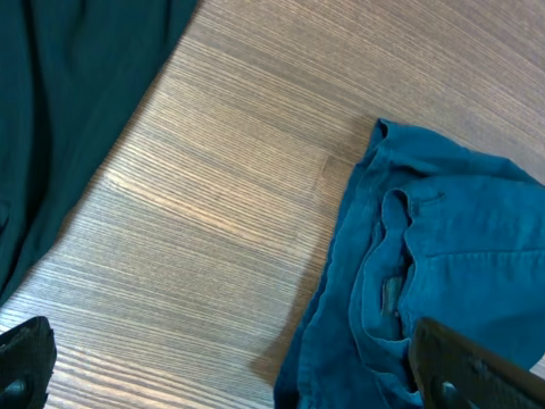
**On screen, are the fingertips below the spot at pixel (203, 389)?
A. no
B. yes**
A

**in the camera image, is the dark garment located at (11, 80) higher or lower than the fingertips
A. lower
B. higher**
B

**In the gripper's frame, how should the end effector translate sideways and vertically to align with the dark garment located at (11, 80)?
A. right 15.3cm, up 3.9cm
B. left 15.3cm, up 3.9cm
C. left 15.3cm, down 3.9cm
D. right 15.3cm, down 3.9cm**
B

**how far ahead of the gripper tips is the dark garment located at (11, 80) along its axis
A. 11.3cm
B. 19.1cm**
B

